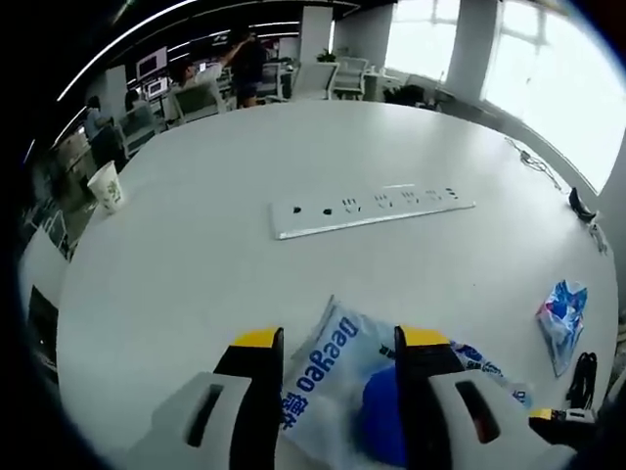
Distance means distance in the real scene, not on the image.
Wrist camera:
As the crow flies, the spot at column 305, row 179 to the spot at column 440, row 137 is 43.1 cm.
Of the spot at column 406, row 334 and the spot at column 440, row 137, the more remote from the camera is the spot at column 440, row 137.
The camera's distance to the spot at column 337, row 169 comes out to 28.6 cm.
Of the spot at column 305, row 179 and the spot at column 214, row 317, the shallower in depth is the spot at column 214, row 317.
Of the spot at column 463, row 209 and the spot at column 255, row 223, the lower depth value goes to the spot at column 255, row 223.
